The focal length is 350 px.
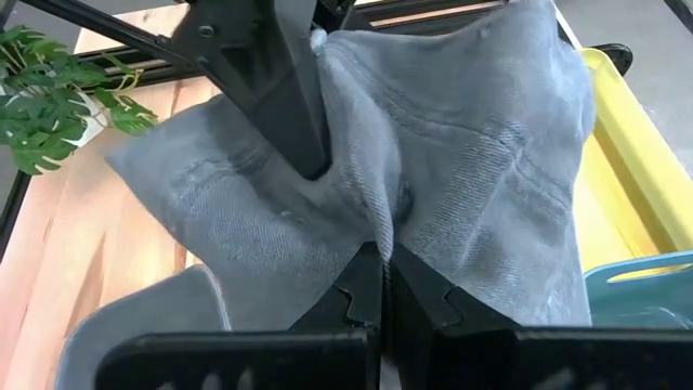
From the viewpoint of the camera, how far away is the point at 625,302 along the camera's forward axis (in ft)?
1.019

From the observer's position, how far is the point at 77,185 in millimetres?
455

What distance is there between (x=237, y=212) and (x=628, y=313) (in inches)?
14.46

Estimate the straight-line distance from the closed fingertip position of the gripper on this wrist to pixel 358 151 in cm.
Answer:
3.4

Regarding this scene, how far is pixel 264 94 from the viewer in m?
0.121

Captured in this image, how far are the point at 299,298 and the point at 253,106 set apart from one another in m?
0.067

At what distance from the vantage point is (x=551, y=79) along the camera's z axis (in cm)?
11.1

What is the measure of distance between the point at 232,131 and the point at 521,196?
0.106 m

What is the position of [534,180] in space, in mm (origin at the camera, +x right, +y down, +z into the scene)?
(57, -5, 111)

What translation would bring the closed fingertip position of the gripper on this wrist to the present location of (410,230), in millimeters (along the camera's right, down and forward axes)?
(7, -8, -2)

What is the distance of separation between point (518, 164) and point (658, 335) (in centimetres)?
8.1

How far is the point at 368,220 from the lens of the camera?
100mm

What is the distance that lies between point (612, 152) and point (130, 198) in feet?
1.895

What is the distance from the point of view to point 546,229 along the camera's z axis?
0.110m

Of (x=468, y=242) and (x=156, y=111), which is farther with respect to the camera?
(x=156, y=111)

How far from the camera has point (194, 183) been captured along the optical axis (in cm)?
12.6

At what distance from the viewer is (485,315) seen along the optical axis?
0.062 meters

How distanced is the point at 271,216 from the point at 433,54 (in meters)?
0.080

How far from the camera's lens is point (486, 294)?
0.329 ft

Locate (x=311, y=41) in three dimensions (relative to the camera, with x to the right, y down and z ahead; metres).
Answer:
(-0.016, -0.059, 0.133)

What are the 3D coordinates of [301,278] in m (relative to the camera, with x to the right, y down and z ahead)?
(-0.017, 0.027, 0.113)

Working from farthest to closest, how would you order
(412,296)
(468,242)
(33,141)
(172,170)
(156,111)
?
(156,111) > (33,141) > (172,170) > (468,242) > (412,296)

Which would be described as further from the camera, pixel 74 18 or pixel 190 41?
pixel 74 18

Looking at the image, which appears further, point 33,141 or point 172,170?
point 33,141

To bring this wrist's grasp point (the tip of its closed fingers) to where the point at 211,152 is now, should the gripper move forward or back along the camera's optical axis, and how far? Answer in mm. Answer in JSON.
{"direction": "forward", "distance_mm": 23}

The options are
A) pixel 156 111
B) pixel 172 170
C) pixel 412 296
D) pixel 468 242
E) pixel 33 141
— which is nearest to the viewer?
pixel 412 296

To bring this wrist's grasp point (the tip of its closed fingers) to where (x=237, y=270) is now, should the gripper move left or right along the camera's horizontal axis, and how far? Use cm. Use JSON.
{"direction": "left", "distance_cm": 5.0}
